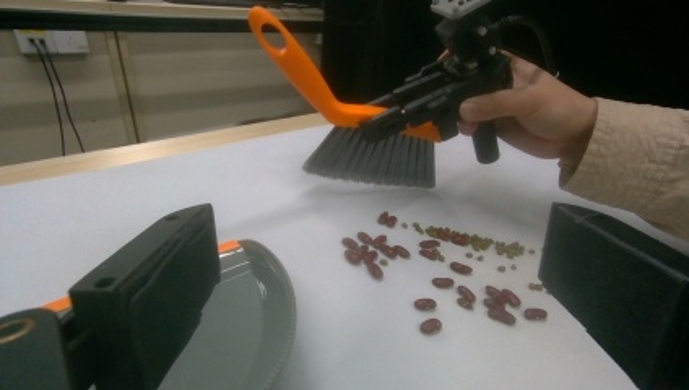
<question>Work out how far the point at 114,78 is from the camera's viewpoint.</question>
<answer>122.2 cm</answer>
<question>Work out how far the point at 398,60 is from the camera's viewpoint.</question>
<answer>136.1 cm</answer>
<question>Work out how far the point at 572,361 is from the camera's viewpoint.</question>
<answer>21.9 cm</answer>
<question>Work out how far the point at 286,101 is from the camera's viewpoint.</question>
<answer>174.6 cm</answer>
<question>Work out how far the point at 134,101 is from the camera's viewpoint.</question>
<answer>129.4 cm</answer>
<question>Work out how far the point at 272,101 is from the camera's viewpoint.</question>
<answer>169.3 cm</answer>
